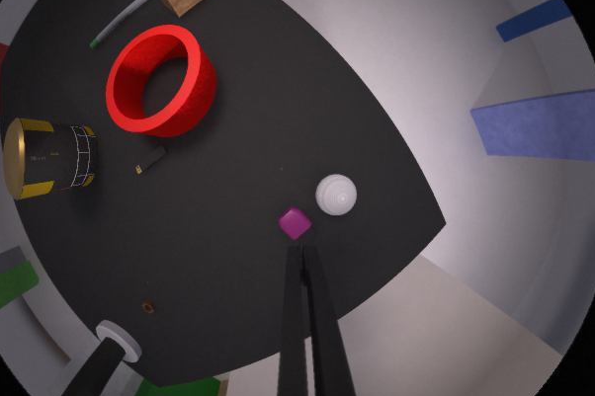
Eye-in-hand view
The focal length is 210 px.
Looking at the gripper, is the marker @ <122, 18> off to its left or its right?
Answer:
Left.
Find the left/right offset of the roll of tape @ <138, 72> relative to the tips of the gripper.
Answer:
15.4 centimeters left.
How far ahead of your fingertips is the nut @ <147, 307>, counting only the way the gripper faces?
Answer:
~2.2 centimeters.
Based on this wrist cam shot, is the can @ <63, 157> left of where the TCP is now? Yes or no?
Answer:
Yes.
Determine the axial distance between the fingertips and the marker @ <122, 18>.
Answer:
~10.6 centimeters.
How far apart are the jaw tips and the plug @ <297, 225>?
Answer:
~5.7 centimeters.
